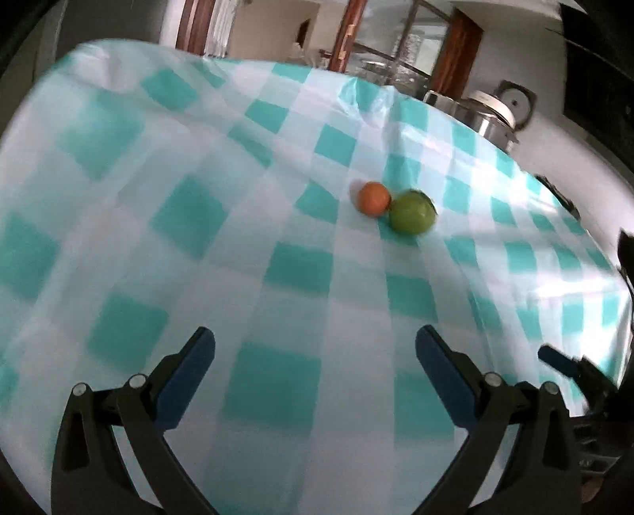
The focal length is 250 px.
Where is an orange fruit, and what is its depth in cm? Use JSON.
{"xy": [373, 197], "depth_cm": 29.2}
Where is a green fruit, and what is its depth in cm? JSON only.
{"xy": [412, 216], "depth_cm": 28.8}
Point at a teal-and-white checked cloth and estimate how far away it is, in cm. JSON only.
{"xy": [197, 237], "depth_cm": 19.5}
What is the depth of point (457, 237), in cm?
33.6
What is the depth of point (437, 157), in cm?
33.3
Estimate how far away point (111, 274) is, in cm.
13.9
